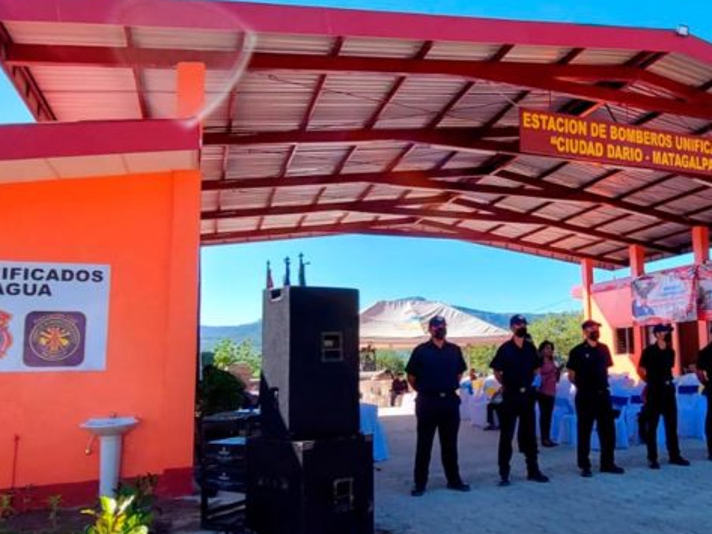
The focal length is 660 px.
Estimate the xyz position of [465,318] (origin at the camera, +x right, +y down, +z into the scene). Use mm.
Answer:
(3448, 1600, 20195)

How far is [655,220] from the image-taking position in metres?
15.8

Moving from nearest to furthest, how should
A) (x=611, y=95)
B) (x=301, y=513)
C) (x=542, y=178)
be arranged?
(x=301, y=513) → (x=611, y=95) → (x=542, y=178)

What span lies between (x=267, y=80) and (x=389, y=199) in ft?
23.2

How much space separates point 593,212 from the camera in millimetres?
15686

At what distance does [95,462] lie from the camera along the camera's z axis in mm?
5931

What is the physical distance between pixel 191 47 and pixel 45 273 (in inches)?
106

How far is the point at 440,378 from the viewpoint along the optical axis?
602 centimetres

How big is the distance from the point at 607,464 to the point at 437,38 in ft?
15.9

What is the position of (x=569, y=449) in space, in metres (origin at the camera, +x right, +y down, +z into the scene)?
(2.87, 2.45, 8.49)

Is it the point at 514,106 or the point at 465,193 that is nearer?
the point at 514,106

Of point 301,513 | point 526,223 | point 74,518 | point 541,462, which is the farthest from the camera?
point 526,223

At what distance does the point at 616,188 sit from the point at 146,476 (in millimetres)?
11442

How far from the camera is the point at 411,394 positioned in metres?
20.7

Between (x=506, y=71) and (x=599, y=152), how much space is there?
154 centimetres

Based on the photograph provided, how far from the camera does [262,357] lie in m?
4.89

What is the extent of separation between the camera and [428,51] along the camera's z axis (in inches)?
299

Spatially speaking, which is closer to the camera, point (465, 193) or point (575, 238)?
point (465, 193)

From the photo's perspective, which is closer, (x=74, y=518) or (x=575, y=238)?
(x=74, y=518)

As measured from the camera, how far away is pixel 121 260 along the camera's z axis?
6209mm

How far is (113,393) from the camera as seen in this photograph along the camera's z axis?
603 centimetres

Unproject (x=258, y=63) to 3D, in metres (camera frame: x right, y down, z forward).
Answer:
(-1.04, -2.21, 7.38)

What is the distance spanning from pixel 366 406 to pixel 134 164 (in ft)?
13.4
